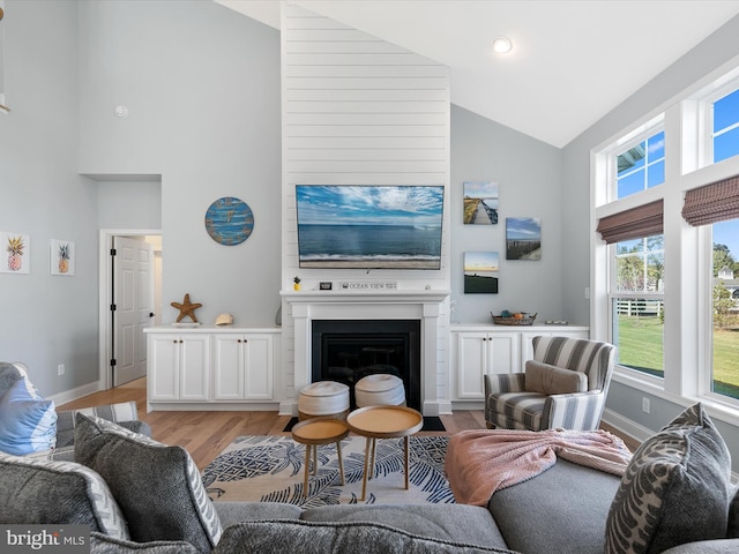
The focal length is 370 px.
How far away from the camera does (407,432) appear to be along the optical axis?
2.08 meters

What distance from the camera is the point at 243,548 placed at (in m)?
0.58

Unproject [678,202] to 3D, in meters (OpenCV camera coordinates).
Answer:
(2.20, -0.53, 2.66)

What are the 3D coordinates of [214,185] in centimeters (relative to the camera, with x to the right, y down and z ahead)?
(-175, -104, 422)

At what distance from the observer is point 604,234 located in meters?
3.56

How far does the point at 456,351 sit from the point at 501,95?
262 centimetres

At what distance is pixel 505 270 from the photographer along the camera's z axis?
13.9ft

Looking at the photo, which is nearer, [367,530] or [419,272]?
[367,530]

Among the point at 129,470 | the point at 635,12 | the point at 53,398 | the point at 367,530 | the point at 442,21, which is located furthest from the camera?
the point at 53,398

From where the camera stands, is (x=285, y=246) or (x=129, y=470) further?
(x=285, y=246)

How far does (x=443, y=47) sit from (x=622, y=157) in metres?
1.94

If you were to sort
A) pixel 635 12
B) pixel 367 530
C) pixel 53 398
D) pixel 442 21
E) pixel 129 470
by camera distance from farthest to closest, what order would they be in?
pixel 53 398 > pixel 442 21 > pixel 635 12 > pixel 129 470 > pixel 367 530

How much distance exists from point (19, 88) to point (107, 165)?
0.93m

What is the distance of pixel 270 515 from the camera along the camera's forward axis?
1284 mm

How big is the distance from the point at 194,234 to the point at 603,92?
4.24 metres

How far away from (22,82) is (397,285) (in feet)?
13.4

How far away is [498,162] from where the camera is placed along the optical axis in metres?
4.26

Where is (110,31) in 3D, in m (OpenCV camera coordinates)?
(-2.91, -2.75, 4.19)

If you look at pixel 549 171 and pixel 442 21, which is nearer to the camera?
pixel 442 21

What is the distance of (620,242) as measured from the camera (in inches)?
139

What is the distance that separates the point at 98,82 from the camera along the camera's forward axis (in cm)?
419

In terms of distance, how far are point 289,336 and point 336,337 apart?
18.1 inches

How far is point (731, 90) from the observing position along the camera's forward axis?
2.41m
